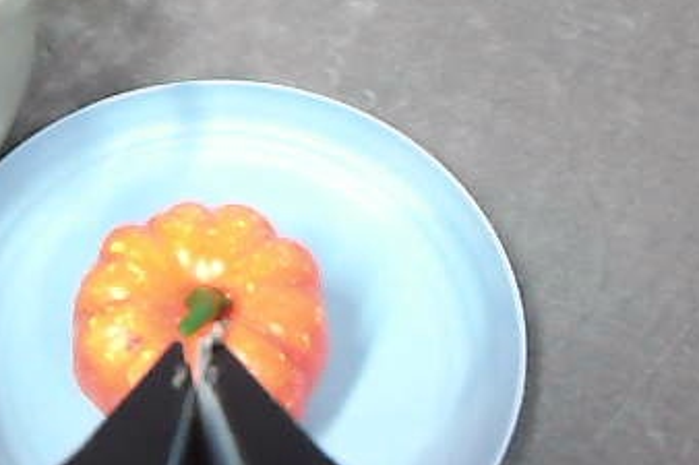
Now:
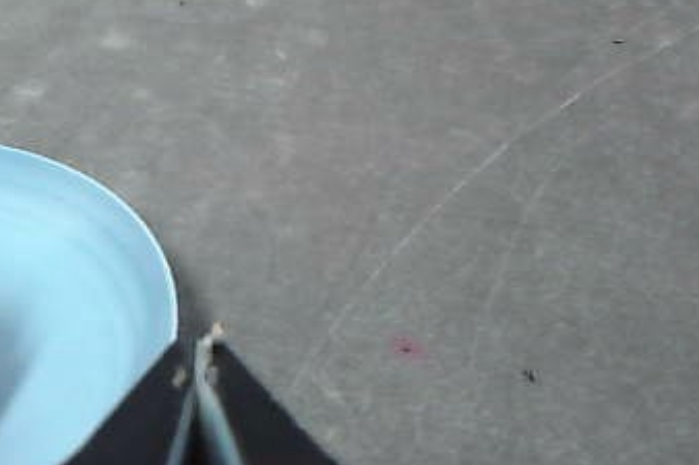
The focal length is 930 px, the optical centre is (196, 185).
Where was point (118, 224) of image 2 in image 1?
[465, 218]
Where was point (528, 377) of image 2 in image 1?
out of view
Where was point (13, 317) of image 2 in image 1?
[355, 290]
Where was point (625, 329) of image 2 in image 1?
out of view
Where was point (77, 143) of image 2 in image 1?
[411, 82]
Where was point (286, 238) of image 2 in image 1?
[622, 239]
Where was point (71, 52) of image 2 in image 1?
out of view
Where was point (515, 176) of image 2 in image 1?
out of view
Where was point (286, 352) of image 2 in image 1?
[612, 376]
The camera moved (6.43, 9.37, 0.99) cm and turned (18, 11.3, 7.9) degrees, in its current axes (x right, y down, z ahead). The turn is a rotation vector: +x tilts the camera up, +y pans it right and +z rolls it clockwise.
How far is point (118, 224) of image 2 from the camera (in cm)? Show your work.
In image 1: (465, 218)
Lens distortion: small
With the camera's turn undone = (465, 218) rotated by (-18, -11.3, -7.9) degrees = (306, 490)
Parallax in y = 490 − 224 = 266 px
Pixels from centre = 490 − 185 = 305 px
Depth = (focal length × move down − pixels from centre × move ahead) ÷ parallax = (930 × 9.37 − 305 × 0.99) ÷ 266 = (8714.1 − 301.95) ÷ 266 = 8412.15 ÷ 266 = 31.6 cm
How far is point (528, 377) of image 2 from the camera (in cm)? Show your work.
In image 1: out of view, so can't triangulate
Depth ≈ 28.5 cm
